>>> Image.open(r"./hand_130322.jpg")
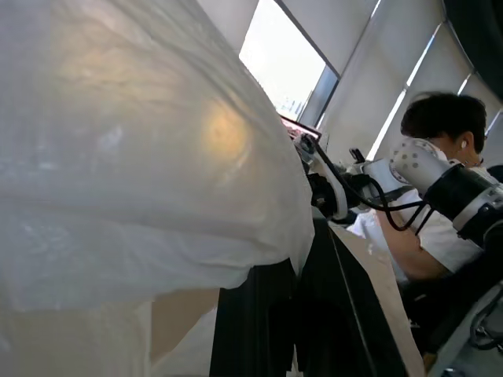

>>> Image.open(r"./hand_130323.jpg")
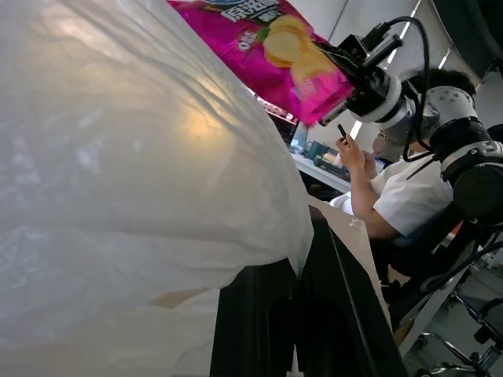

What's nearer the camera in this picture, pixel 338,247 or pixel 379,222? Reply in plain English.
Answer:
When pixel 338,247 and pixel 379,222 are compared by distance to the camera, the closer is pixel 338,247.
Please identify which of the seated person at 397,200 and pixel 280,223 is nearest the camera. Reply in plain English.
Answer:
Between the seated person at 397,200 and pixel 280,223, the lens is nearest to pixel 280,223.
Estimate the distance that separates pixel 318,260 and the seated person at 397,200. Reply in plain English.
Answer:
The segment joining pixel 318,260 and the seated person at 397,200 has a length of 0.947 m.
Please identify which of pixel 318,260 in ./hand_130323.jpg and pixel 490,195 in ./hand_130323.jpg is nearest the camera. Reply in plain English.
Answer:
From the camera's viewpoint, the closer of pixel 318,260 in ./hand_130323.jpg and pixel 490,195 in ./hand_130323.jpg is pixel 318,260 in ./hand_130323.jpg.
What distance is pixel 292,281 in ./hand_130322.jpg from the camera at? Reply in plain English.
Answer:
The distance from the camera to pixel 292,281 in ./hand_130322.jpg is 0.065 m.
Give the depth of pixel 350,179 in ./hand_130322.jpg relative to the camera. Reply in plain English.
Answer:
The estimated depth of pixel 350,179 in ./hand_130322.jpg from the camera is 0.372 m.
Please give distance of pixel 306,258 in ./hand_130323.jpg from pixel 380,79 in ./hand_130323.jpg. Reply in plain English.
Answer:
distance from pixel 306,258 in ./hand_130323.jpg to pixel 380,79 in ./hand_130323.jpg is roughly 0.296 m
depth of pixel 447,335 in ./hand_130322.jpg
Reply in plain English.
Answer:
The depth at pixel 447,335 in ./hand_130322.jpg is 0.922 m.
